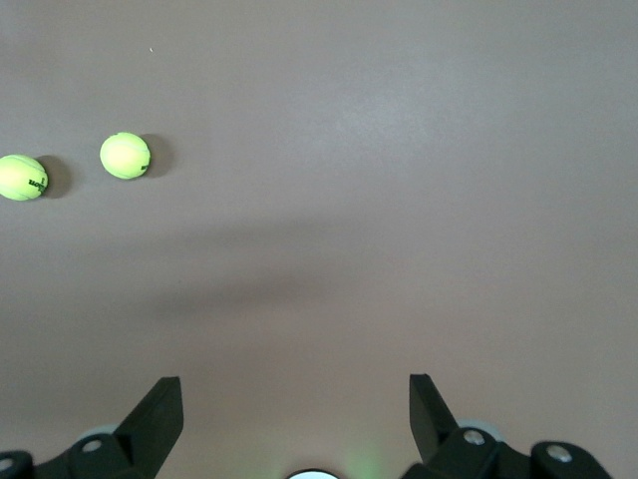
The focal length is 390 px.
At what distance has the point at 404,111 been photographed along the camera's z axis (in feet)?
1.964

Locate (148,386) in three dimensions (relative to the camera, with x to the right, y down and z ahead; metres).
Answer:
(-0.313, 0.262, 0.691)

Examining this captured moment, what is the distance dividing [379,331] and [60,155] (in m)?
0.600

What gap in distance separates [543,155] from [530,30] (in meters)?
0.188

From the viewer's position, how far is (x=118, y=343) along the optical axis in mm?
676

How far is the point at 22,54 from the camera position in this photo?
58.3 centimetres

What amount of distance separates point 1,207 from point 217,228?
0.357 metres

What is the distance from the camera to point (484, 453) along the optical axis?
98mm

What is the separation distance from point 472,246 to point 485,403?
295mm

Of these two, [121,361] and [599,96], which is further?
[121,361]

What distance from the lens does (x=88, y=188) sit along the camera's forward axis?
62.3 cm

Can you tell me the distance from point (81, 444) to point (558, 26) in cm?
73.5

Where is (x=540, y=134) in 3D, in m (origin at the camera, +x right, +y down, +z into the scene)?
(0.346, -0.169, 0.604)

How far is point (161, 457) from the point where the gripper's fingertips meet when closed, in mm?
57

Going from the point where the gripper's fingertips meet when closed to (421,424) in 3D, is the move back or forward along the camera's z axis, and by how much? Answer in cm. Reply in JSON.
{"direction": "back", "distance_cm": 3.0}

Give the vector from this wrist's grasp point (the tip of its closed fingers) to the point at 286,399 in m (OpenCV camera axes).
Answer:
(-0.052, 0.227, 0.533)

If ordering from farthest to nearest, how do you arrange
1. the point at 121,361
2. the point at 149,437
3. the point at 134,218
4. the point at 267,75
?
the point at 121,361
the point at 134,218
the point at 267,75
the point at 149,437

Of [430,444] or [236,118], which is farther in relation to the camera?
[236,118]

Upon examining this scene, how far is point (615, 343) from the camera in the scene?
2.203ft

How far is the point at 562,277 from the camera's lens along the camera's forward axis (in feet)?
2.130

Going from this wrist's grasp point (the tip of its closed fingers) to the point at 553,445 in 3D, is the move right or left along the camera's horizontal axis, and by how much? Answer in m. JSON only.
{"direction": "right", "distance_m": 0.070}

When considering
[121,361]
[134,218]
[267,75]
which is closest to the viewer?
[267,75]

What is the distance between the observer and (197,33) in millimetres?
577

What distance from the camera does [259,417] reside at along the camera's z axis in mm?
704

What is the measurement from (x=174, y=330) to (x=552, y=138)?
2.303ft

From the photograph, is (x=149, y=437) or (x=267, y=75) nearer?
(x=149, y=437)

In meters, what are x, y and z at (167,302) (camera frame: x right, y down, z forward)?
(-0.264, 0.106, 0.661)
